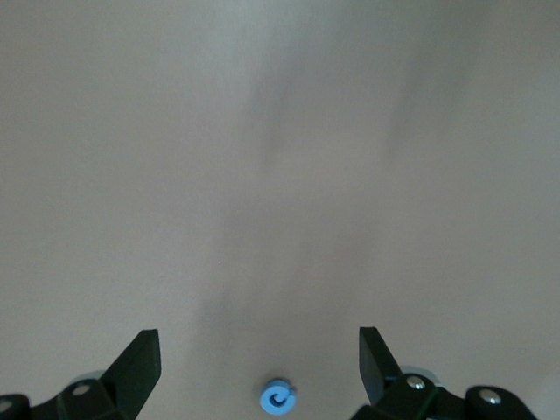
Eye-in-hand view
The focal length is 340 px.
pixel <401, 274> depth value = 302 millimeters
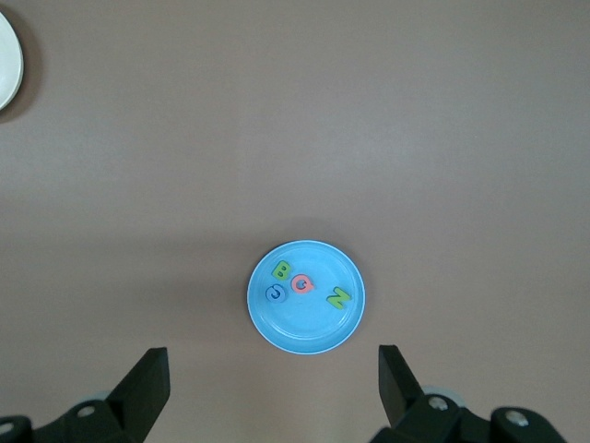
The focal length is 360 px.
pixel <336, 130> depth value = 590 millimeters
